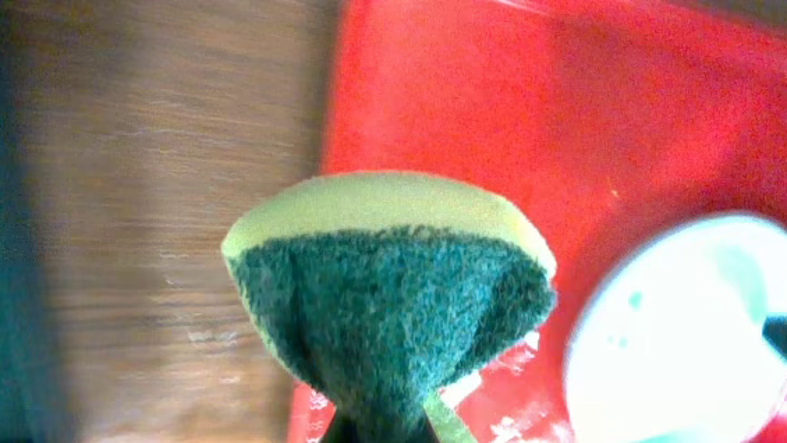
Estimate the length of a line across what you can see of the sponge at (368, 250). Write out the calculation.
Actual span ≈ 4.5 cm
Opposite edges: (307, 181), (474, 371)
Span in the image = √((474 − 307)² + (371 − 181)²) = 253 px
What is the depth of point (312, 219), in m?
0.075
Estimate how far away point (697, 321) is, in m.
0.304
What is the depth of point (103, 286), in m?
0.207
